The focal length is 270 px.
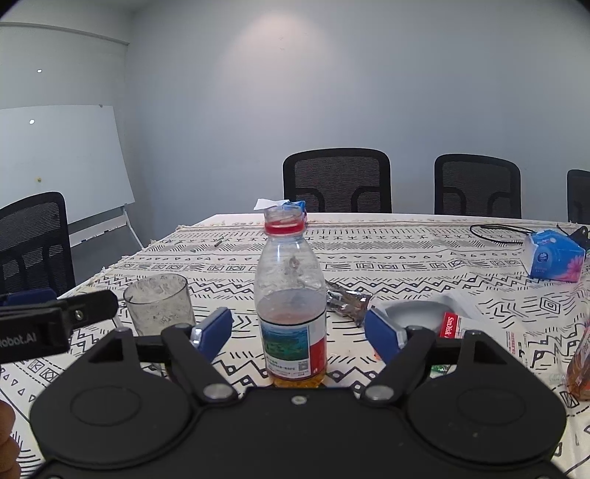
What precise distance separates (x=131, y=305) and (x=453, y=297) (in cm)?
43.3

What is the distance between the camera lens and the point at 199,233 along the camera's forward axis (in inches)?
34.25

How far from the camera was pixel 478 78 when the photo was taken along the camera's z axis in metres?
1.276

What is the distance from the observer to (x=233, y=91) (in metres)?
1.697

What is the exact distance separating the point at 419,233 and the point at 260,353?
59.6 centimetres

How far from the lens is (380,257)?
591 mm

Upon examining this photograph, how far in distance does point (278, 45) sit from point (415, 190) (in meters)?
1.363

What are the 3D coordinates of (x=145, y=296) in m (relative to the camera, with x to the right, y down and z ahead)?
(-0.180, 0.057, 0.288)

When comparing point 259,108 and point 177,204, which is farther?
point 177,204

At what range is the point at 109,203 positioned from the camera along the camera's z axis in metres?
1.694

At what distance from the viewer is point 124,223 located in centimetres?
181.9

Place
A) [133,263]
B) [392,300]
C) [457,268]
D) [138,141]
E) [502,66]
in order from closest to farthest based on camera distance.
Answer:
[392,300]
[457,268]
[133,263]
[502,66]
[138,141]

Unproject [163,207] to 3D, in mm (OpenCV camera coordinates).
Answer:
(-1091, -330, 2052)

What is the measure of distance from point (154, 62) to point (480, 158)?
246.2 centimetres

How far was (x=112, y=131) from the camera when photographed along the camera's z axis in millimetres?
1704

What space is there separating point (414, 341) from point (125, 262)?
2.450ft

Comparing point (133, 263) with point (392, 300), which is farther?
point (133, 263)

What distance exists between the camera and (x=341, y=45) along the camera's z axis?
1456 mm

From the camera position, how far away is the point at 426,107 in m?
1.456

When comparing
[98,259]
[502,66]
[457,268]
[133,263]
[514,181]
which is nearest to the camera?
[457,268]

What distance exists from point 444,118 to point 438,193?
2.500ft

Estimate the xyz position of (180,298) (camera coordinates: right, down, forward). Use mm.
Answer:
(-125, 53, 272)

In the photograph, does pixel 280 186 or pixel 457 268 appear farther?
pixel 280 186
